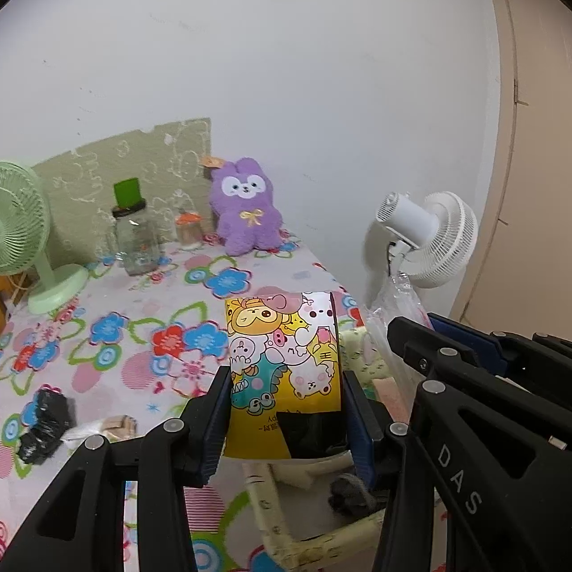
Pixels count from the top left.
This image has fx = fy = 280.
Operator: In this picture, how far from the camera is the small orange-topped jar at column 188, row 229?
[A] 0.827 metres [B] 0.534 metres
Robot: [B] 0.534 metres
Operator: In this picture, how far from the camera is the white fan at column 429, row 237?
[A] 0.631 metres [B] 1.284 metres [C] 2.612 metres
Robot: [A] 0.631 metres
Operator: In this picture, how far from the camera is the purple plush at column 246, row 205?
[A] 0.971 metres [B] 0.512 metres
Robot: [B] 0.512 metres
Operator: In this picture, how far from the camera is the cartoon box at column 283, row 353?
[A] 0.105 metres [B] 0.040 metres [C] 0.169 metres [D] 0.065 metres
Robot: [A] 0.105 metres
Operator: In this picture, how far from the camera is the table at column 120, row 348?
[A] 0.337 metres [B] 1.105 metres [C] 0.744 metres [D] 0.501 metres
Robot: [A] 0.337 metres
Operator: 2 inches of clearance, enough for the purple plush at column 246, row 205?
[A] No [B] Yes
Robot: [A] No
